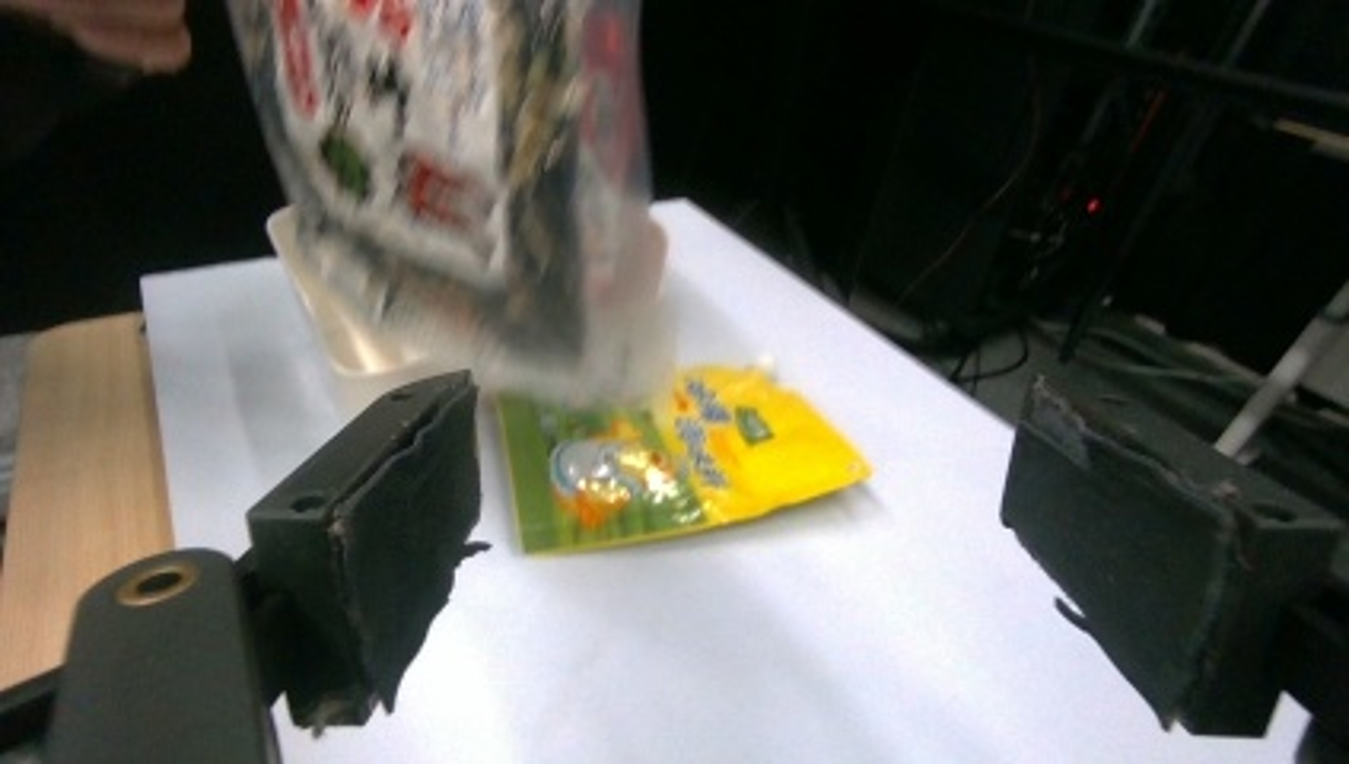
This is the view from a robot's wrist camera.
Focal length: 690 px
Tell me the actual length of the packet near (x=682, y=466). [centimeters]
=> 19.8 cm
